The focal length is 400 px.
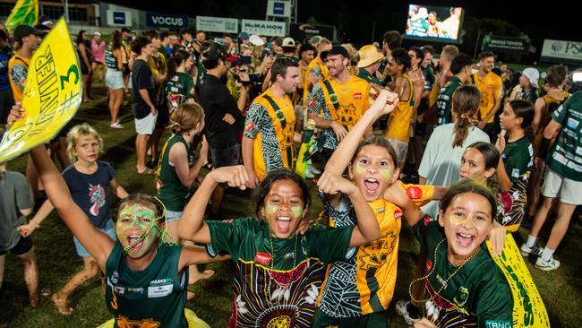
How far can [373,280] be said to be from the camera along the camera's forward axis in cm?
268

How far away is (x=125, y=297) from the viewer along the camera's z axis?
230 cm

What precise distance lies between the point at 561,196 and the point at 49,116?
5.23 metres

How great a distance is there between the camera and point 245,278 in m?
2.30

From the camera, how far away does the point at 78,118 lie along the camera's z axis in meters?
10.3

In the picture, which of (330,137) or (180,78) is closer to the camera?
(330,137)

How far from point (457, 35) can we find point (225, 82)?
96.4 ft

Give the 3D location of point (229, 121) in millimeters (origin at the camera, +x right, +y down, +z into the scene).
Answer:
(-862, -598, 5605)

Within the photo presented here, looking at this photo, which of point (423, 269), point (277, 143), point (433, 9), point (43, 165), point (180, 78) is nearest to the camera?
point (43, 165)

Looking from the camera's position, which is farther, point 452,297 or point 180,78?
point 180,78

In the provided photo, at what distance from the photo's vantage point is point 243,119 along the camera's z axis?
20.0 ft

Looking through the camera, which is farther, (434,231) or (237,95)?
(237,95)

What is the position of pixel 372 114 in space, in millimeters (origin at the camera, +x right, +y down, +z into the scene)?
(514, -315, 2531)

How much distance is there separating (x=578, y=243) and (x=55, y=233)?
23.1ft

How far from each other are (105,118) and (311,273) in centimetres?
988

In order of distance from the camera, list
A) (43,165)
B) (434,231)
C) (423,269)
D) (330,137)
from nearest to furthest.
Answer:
1. (43,165)
2. (434,231)
3. (423,269)
4. (330,137)

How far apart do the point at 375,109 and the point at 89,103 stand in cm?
1174

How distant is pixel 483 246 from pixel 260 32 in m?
24.9

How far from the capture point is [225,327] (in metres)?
3.66

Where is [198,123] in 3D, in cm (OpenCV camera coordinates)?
(-96, -42, 412)

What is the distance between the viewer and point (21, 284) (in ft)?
13.3

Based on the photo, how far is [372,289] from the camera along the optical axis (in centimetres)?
266

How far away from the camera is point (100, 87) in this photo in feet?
48.4
